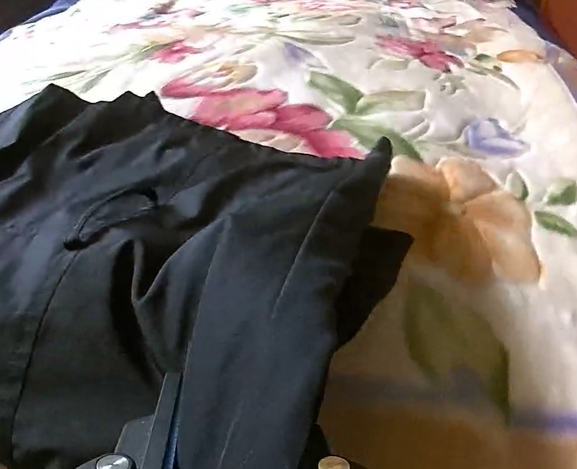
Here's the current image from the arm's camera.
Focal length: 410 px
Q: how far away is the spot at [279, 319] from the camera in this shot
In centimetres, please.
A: 10.8
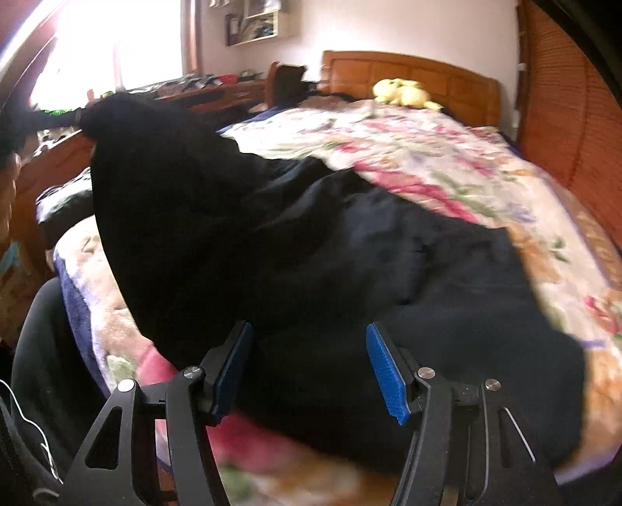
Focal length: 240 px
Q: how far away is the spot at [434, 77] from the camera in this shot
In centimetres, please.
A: 115.5
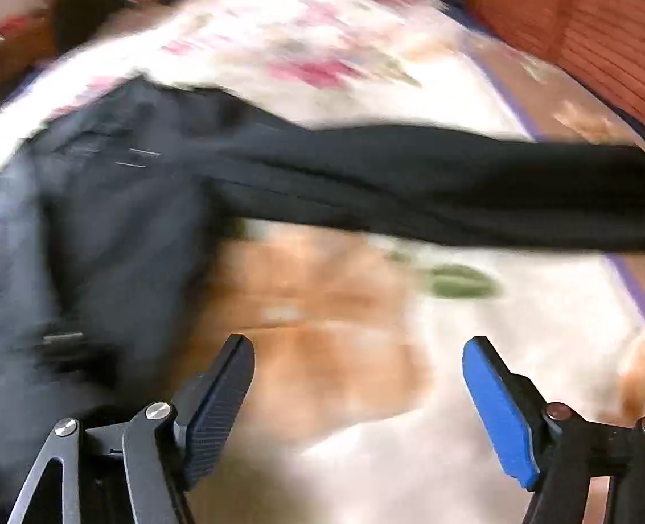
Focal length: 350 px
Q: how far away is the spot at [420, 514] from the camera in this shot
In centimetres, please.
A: 14.3
